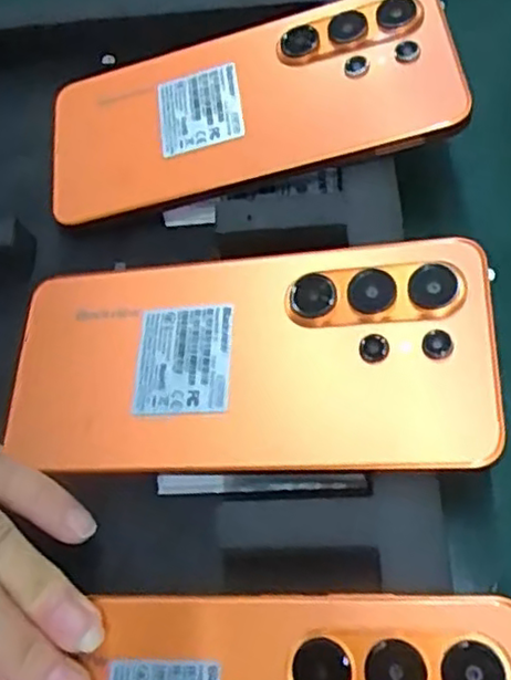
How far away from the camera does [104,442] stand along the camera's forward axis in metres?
0.254

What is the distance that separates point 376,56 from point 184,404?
6.05 inches

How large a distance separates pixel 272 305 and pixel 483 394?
0.246 feet

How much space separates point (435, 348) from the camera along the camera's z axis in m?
0.235

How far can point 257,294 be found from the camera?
0.844ft

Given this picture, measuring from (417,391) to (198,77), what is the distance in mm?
163

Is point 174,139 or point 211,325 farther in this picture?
point 174,139

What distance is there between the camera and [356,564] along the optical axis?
0.228m

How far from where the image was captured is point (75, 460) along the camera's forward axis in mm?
252

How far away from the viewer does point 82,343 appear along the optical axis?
0.895 feet

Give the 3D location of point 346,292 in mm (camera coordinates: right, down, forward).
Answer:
(31, -16, 250)

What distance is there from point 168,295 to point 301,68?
110mm

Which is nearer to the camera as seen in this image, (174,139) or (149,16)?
(174,139)

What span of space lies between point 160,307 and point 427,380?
0.098 meters

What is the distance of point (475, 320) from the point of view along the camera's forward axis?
235 mm

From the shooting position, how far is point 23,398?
0.264 metres

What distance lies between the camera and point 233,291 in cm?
26.2

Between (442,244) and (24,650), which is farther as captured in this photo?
(442,244)

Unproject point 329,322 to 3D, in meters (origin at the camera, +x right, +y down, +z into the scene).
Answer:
(0.024, -0.006, 0.247)

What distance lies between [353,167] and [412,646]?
16.6 centimetres

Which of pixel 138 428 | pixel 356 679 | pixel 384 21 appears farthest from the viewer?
pixel 384 21

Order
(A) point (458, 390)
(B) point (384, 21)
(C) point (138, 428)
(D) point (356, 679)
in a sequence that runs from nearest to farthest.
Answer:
(D) point (356, 679) < (A) point (458, 390) < (C) point (138, 428) < (B) point (384, 21)

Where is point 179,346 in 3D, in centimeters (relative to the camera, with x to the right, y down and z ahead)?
(-2.7, 0.2, 26.0)
